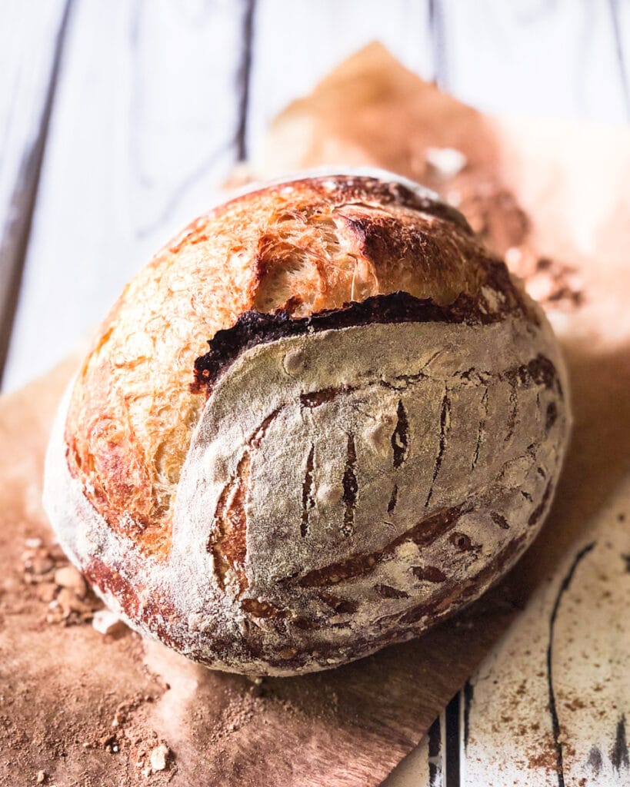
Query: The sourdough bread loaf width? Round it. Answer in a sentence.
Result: The width across the sourdough bread loaf works out to 0.19 meters.
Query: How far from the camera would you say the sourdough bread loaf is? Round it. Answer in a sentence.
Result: Relative to the camera, the sourdough bread loaf sits at a depth of 0.49 meters.
